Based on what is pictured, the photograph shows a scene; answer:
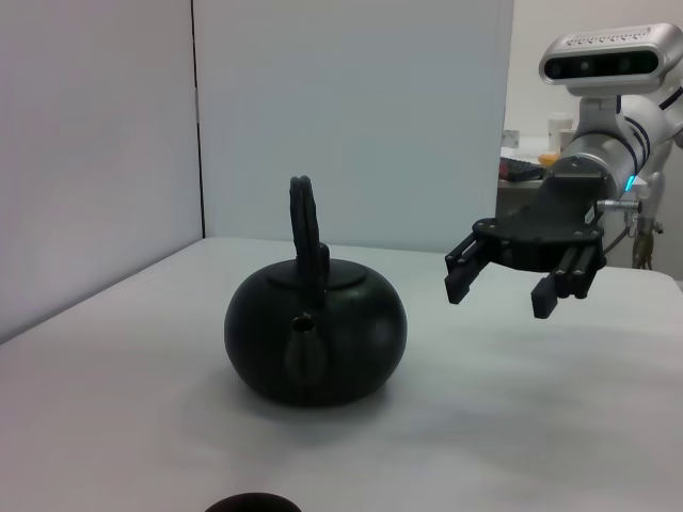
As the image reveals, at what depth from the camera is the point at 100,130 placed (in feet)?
2.228

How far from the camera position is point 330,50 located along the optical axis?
0.809 metres

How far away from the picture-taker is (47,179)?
61.2 cm

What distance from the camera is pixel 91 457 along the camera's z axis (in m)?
0.404

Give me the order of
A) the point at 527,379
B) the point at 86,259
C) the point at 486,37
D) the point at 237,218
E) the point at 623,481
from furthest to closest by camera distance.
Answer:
the point at 237,218, the point at 486,37, the point at 86,259, the point at 527,379, the point at 623,481

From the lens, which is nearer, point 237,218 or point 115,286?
point 115,286

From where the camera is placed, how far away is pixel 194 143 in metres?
0.873

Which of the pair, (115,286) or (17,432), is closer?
(17,432)

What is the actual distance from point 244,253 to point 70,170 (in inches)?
10.41

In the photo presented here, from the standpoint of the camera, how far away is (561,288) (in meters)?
0.388

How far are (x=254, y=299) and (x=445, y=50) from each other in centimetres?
47.0

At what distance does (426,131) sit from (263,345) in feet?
1.537

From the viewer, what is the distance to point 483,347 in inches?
22.06

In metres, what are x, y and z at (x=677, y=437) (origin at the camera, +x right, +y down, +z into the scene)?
(0.222, 0.116, 0.425)

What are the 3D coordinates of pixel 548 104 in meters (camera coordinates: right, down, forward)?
(0.749, -0.543, 2.299)

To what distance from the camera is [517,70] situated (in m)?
2.297

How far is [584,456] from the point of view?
40.5 cm

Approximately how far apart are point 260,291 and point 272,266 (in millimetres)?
41

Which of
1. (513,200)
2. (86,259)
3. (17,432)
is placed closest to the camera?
(17,432)

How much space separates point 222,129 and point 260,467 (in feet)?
1.896

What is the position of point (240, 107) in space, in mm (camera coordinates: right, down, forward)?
(-123, -200, 859)

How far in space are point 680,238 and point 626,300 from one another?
1590 mm
